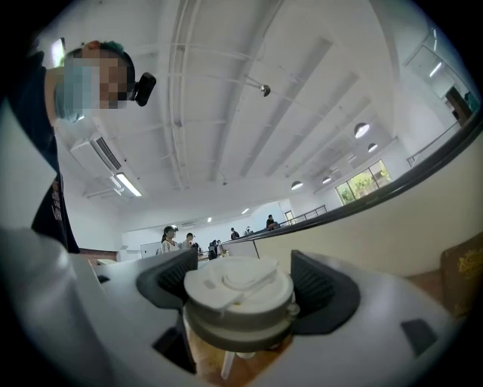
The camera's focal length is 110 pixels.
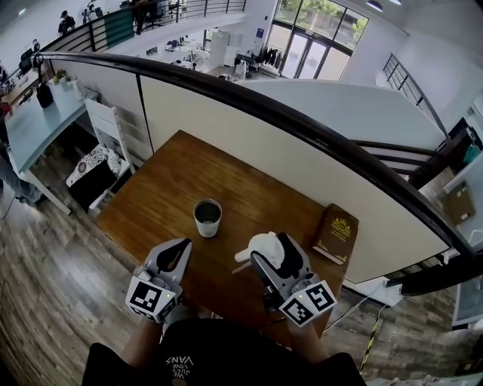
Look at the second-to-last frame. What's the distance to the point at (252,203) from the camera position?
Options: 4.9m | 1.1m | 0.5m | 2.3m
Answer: 4.9m
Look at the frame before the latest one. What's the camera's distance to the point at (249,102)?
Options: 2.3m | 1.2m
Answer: 2.3m
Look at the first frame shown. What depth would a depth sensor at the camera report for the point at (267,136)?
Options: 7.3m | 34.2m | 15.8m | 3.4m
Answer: 3.4m
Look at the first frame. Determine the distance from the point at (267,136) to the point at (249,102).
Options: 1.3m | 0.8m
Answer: 1.3m
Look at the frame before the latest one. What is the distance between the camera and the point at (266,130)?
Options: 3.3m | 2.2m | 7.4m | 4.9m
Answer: 3.3m
